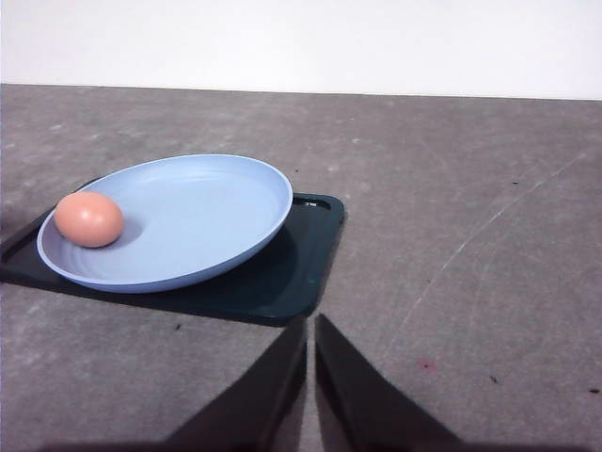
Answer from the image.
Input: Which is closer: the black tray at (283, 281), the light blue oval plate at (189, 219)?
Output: the black tray
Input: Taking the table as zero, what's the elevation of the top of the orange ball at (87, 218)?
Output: 4.6 cm
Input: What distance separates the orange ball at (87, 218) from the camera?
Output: 32.5 cm
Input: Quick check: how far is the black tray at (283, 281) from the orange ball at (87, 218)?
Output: 15.8 cm
